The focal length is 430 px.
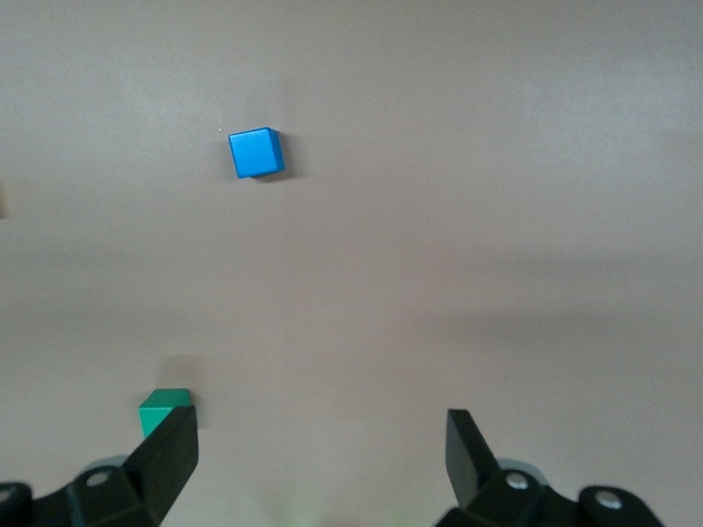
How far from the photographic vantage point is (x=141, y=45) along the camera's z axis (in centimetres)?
50.5

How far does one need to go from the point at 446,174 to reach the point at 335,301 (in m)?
0.220

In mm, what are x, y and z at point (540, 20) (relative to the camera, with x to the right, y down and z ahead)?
(217, -285, 490)

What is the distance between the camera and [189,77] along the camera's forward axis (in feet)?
1.682

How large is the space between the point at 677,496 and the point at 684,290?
329mm

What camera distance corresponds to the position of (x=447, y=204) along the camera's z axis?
21.36 inches

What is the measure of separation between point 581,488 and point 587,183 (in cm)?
45.6

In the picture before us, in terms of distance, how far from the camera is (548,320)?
0.576m

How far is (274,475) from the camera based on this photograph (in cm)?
64.7

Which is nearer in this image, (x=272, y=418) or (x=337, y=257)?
(x=337, y=257)

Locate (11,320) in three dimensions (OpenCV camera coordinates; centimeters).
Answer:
(-48.3, 7.7, 59.4)

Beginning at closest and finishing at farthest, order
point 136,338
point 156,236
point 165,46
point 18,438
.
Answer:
point 165,46, point 156,236, point 136,338, point 18,438

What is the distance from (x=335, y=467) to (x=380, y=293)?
0.283 m

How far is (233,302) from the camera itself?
58.1cm

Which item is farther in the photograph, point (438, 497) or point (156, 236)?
point (438, 497)

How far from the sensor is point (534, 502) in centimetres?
9.8

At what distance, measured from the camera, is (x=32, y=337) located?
60.0 centimetres

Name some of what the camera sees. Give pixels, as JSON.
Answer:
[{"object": "green block", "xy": [163, 410]}]
